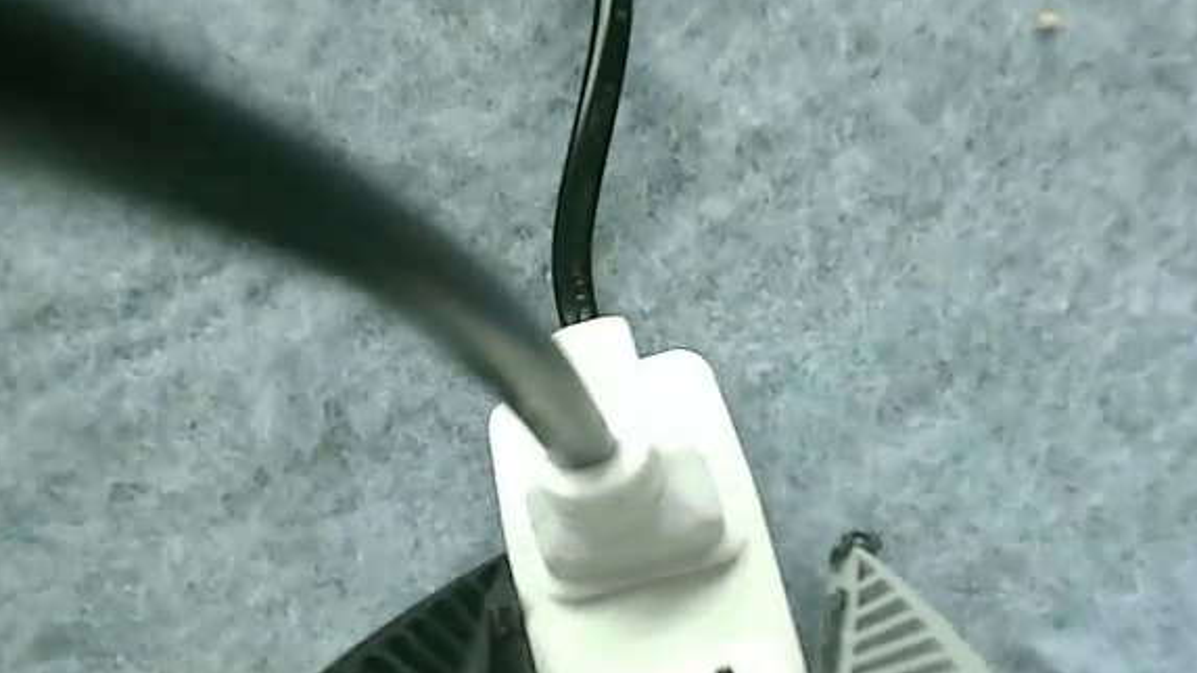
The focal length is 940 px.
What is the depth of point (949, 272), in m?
0.128
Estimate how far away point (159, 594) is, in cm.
12.2
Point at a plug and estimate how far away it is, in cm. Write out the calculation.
Pixel: (669, 667)
Edges: (518, 588), (766, 527)
Size in pixels = sqrt((766 - 518)^2 + (588 - 527)^2) = 255 px
Real size: about 2.8 cm
Depth = focal length * real size / size in pixels = 940 * 2.8 / 255 = 10.3 cm
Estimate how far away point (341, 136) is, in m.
0.127
